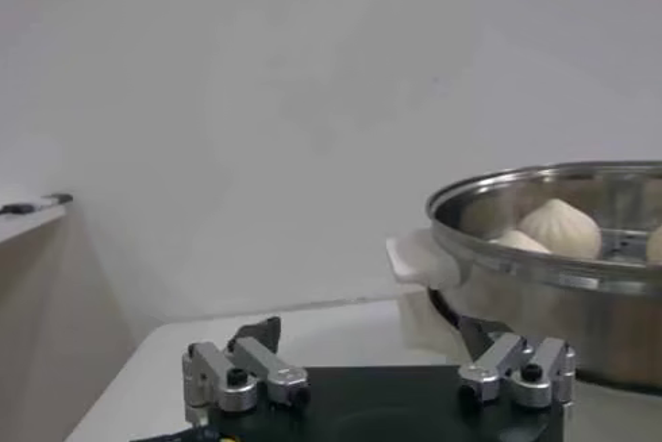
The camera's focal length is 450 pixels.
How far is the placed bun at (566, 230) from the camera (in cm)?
39.1
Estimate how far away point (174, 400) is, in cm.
50.3
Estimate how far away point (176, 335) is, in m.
0.649
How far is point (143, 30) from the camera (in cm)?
58.1
